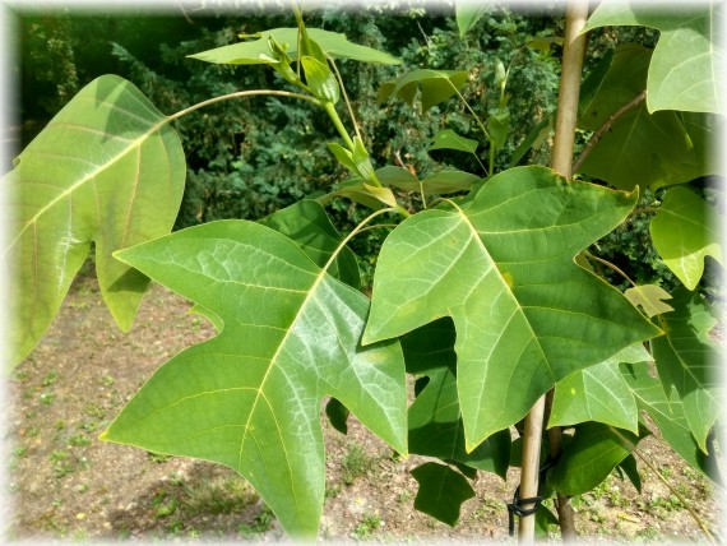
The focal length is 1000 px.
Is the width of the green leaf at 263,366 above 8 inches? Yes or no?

No.

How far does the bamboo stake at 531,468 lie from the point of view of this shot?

Approx. 20.8 inches.

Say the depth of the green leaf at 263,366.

Approx. 18.0 inches.

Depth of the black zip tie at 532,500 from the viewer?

Approx. 21.0 inches.

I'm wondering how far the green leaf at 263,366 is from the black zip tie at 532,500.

Approx. 6.9 inches.

